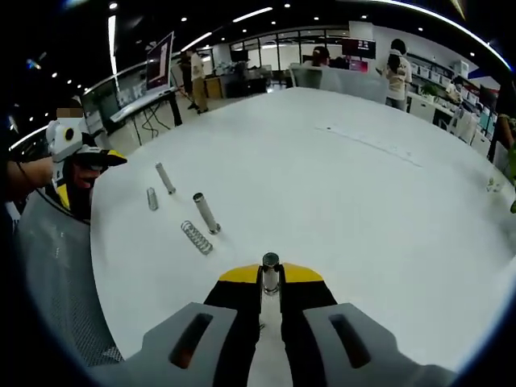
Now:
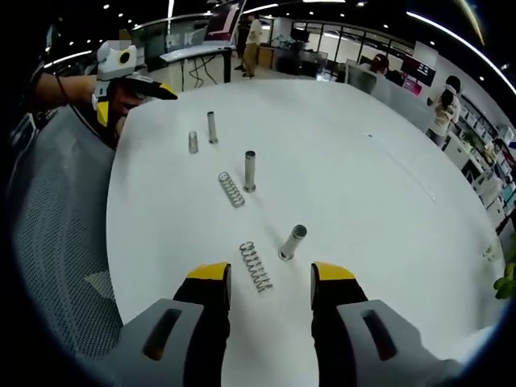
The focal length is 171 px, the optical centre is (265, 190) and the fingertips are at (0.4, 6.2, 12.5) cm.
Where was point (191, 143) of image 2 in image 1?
[150, 200]
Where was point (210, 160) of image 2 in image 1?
[171, 211]
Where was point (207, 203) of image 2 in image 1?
[178, 257]
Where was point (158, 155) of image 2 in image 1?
[125, 221]
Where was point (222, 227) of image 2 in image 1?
[198, 278]
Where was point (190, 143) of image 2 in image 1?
[149, 200]
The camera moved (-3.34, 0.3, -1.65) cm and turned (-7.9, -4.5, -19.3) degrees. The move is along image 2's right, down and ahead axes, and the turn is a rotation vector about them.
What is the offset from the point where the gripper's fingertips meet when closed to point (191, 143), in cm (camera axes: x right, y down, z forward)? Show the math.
Match in image 1: (150, 200)
Lens distortion: too large to triangulate
Depth by eye ≈ 26.6 cm
Right of the camera ≈ -12.6 cm
Down from the camera ≈ -8.2 cm
From the fingertips = (right, down, depth) − fingertips = (-12.6, -8.2, 26.6) − (0.4, 6.2, 12.5) = (-13.0, -14.4, 14.1) cm
Between the fingers? no
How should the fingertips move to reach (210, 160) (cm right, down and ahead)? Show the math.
Match in image 1: (171, 211)
Lens distortion: too large to triangulate
Depth by eye ≈ 25.5 cm
Right of the camera ≈ -8.6 cm
Down from the camera ≈ -4.8 cm
From the fingertips = (right, down, depth) − fingertips = (-8.6, -4.8, 25.5) − (0.4, 6.2, 12.5) = (-9.0, -11.0, 13.0) cm
Between the fingers? no
